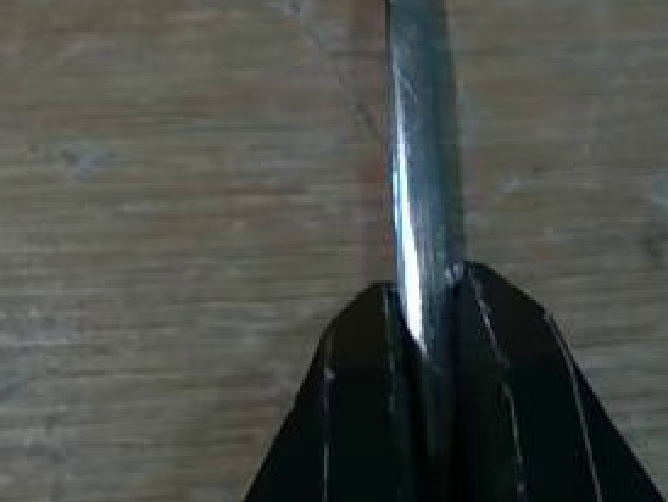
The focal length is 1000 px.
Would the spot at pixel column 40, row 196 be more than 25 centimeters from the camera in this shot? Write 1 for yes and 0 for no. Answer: 0
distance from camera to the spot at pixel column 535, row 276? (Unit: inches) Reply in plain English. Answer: The spot at pixel column 535, row 276 lies at roughly 4.5 inches from the camera.
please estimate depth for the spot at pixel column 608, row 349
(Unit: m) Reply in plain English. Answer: In camera coordinates, the spot at pixel column 608, row 349 has a depth of 0.112 meters.
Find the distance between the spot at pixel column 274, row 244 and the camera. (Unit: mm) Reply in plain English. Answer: In camera coordinates, the spot at pixel column 274, row 244 has a depth of 116 millimeters.
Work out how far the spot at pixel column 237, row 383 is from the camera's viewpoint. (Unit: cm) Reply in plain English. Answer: The estimated depth of the spot at pixel column 237, row 383 from the camera is 11.1 centimeters.
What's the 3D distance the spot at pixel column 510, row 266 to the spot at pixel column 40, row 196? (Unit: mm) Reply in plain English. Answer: The spot at pixel column 510, row 266 and the spot at pixel column 40, row 196 are 55 millimeters apart.
